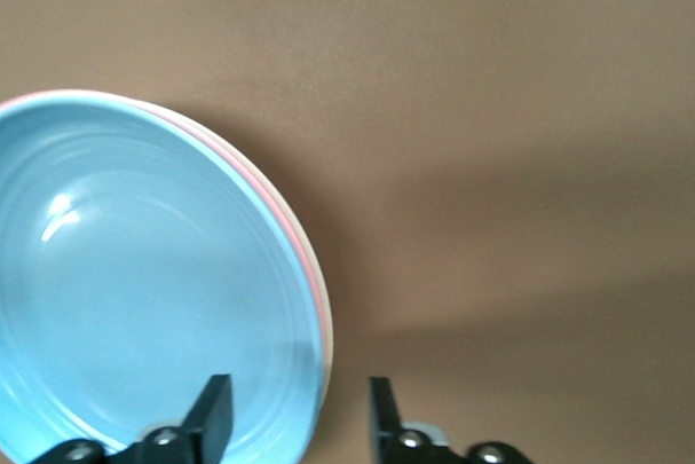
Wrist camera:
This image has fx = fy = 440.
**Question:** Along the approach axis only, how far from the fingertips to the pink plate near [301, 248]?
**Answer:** 0.5 inches

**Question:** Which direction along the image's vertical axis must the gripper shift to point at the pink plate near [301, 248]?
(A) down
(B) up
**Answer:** B

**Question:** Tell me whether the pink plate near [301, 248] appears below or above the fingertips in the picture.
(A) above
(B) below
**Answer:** A

